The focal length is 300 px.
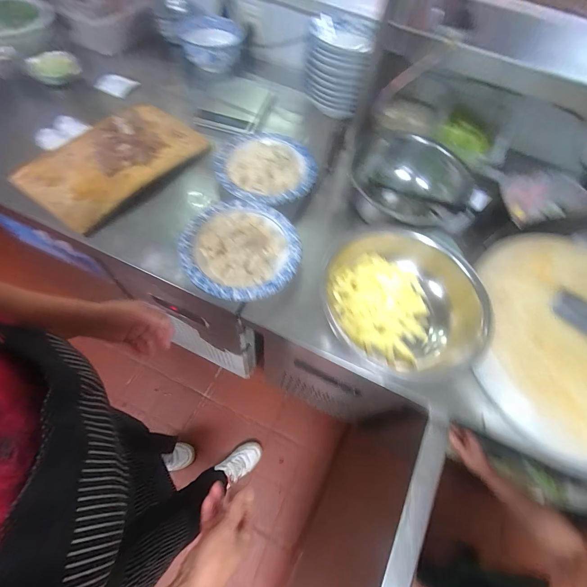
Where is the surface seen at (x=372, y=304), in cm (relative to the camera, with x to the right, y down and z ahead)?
(14.4, 2.0, 54.8)

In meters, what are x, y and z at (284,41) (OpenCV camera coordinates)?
(-0.027, -0.732, 0.866)

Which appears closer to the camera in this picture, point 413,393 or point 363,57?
point 413,393

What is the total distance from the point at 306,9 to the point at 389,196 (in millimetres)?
515

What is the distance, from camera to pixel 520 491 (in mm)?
866

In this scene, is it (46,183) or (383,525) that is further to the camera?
(383,525)

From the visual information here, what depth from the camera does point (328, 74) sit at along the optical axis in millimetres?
706

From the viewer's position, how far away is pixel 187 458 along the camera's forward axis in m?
1.043

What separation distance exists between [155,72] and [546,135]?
1063 millimetres

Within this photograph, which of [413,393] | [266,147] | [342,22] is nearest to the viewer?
[413,393]

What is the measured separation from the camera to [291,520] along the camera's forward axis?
100.0cm

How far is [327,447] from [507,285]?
0.843 metres

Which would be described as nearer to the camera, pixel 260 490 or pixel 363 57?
pixel 363 57

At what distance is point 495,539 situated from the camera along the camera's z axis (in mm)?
830

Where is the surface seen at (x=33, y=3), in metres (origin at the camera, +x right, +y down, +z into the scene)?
(-0.753, -0.839, 0.863)

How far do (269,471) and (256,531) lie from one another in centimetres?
17.6

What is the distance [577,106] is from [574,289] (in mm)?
453

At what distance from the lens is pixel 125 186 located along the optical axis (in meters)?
0.602

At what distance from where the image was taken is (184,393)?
117.0 centimetres

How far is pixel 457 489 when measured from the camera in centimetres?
94.5

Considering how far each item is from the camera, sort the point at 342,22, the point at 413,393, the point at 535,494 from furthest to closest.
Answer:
the point at 535,494
the point at 342,22
the point at 413,393

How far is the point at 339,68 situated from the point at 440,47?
22.4 centimetres

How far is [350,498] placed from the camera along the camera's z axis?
3.270 feet
